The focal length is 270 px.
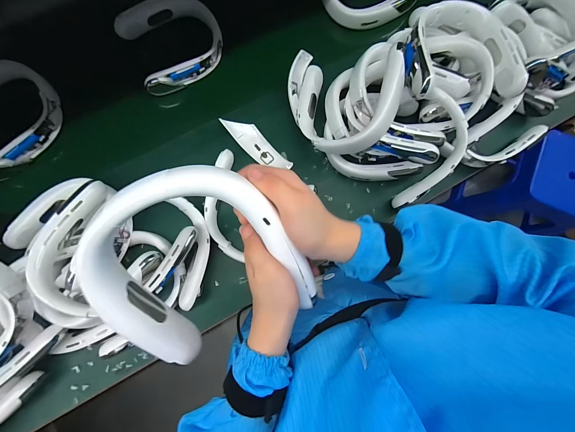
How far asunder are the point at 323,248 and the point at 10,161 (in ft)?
2.219

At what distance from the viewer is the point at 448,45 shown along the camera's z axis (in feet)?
1.742

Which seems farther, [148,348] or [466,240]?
[148,348]

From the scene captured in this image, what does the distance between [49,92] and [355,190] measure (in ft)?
2.244

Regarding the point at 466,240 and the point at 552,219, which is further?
the point at 552,219

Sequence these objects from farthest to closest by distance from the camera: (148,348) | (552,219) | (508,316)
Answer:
1. (552,219)
2. (148,348)
3. (508,316)

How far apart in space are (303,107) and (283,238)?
41.0cm

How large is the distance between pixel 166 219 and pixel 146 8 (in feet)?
1.525

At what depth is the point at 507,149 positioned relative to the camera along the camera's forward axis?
60.3cm

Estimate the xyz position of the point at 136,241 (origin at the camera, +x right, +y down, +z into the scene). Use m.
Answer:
(-0.291, 0.050, 0.515)

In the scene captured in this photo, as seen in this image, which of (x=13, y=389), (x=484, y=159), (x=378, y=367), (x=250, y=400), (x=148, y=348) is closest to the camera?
(x=378, y=367)

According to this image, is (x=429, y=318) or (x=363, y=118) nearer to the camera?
(x=429, y=318)

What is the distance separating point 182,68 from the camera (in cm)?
57.1

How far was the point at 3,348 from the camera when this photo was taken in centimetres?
42.5

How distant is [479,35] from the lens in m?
0.540

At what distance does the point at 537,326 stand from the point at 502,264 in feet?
0.248

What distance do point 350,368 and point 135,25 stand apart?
0.767 m

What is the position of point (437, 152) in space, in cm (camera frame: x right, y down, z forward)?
(26.6, -11.3, 47.7)

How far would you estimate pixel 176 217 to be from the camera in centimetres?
54.3

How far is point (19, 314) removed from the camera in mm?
446

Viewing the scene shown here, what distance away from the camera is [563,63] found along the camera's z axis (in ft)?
2.003

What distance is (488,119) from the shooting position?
1.959ft

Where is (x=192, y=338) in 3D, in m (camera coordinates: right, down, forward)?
(-0.111, 0.143, 0.313)
